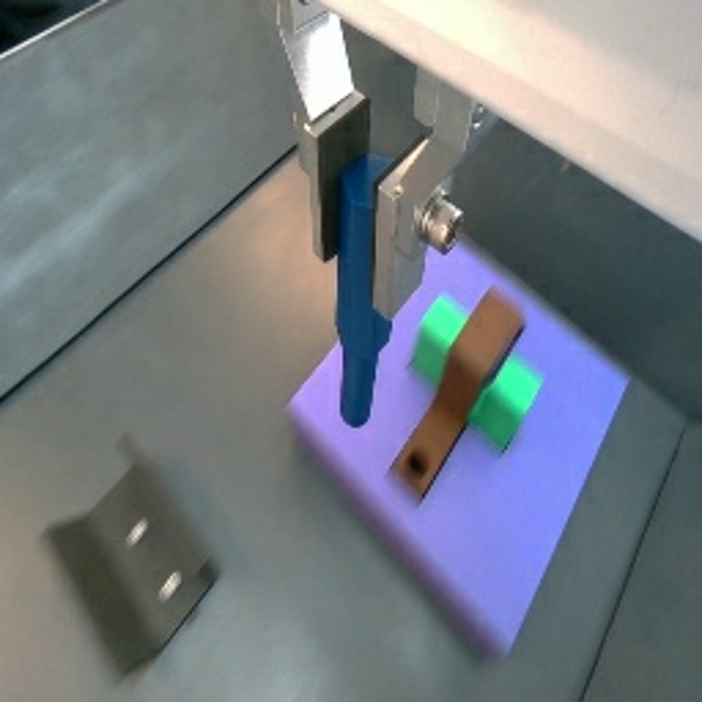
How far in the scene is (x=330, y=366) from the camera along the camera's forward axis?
0.408 meters

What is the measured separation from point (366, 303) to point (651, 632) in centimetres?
35.6

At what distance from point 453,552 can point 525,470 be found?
8.7 cm

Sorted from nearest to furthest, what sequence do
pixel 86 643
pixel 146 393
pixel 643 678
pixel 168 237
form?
pixel 643 678
pixel 86 643
pixel 146 393
pixel 168 237

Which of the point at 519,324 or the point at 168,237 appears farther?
the point at 168,237

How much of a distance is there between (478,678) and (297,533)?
0.179 m

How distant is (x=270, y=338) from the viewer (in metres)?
0.481

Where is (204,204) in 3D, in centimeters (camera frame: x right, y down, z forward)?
(-17.7, -14.0, 54.4)

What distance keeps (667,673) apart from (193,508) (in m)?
0.401

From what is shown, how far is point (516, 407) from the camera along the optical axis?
332mm

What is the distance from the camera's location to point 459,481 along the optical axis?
14.34 inches

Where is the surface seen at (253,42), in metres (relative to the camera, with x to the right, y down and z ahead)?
(-0.121, -0.312, 0.573)

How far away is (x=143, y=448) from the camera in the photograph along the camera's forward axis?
1.399ft

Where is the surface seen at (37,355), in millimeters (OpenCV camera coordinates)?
(-329, 4, 455)

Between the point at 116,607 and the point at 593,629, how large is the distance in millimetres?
406

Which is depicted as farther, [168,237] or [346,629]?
[168,237]

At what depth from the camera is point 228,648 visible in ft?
1.176

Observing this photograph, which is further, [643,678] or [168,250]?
[168,250]

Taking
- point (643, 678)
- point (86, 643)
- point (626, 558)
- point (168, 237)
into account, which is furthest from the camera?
point (168, 237)

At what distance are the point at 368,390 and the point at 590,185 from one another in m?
0.373

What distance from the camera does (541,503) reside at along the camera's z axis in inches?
14.08

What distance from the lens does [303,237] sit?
0.545 metres

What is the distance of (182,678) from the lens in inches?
13.73
